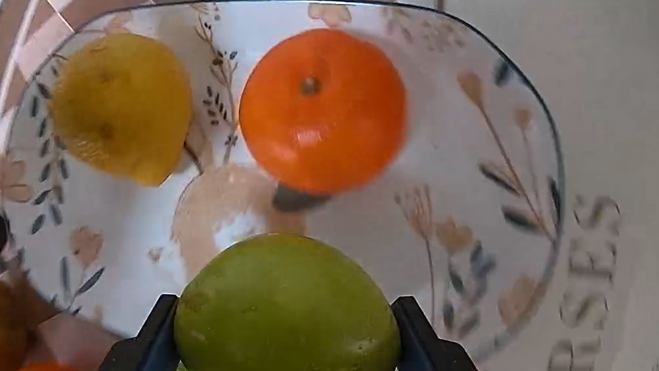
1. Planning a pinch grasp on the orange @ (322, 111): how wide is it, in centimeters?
5.9
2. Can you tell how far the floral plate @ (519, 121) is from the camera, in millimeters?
141
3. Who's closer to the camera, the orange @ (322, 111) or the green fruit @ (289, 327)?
green fruit
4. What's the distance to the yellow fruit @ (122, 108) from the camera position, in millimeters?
138
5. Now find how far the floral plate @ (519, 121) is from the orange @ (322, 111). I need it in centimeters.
8.3
